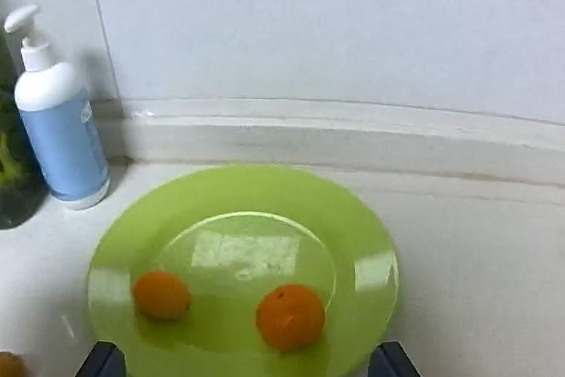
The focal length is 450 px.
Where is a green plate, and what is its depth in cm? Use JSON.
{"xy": [238, 233], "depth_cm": 35.6}
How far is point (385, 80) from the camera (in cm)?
36.3
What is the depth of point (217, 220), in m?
0.37
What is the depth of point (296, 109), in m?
0.40
